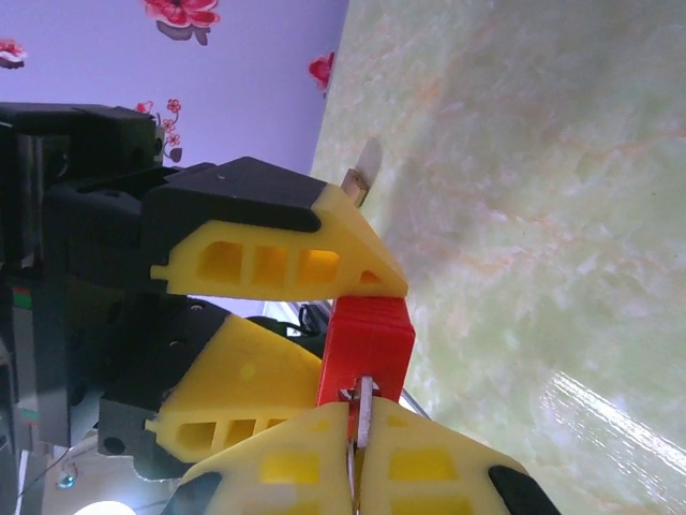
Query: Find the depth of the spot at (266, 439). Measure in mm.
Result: 74 millimetres
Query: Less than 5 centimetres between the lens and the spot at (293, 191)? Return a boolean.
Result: False
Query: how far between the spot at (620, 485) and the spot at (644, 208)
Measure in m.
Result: 0.161 metres
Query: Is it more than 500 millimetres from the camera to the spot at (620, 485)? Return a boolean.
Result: False
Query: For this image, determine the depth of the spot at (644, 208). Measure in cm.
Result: 24.0 centimetres
